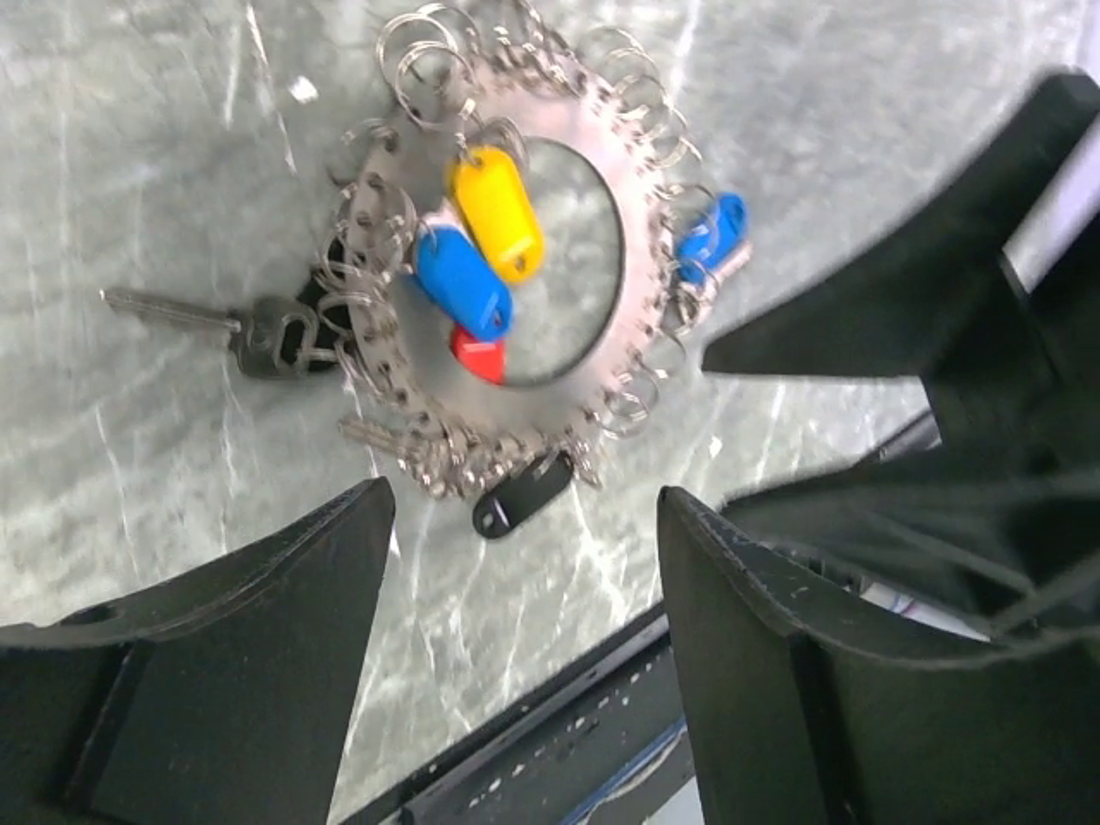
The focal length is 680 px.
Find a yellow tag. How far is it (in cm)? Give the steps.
Position in the image: (499, 210)
Edges: (472, 147), (522, 282)
Apparent size = sqrt((522 - 472)^2 + (282 - 147)^2) = 144 px
Real size ≈ 4.9 cm
Depth = focal length * real size / apparent size = 680 * 4.9 / 144 = 23.1 cm
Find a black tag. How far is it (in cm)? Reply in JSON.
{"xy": [521, 494], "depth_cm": 26.6}
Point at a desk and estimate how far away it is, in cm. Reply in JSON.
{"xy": [155, 155], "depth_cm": 16.4}
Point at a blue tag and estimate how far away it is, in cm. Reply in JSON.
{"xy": [461, 281], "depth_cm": 21.3}
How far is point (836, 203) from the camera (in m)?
0.347
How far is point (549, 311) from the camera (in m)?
0.253
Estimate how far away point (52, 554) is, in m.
0.175
